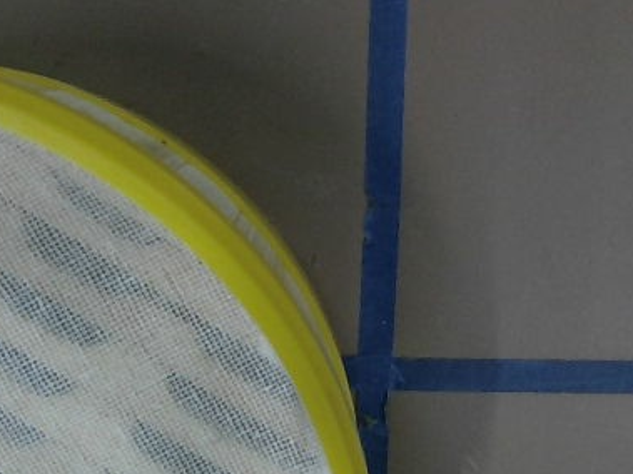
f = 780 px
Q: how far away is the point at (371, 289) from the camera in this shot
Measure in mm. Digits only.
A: 217
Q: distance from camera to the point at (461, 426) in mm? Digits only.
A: 224
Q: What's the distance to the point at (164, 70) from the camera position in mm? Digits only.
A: 206
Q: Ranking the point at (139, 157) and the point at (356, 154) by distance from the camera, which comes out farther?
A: point at (356, 154)
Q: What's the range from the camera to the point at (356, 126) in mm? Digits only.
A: 210
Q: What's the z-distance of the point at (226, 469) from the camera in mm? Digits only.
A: 197
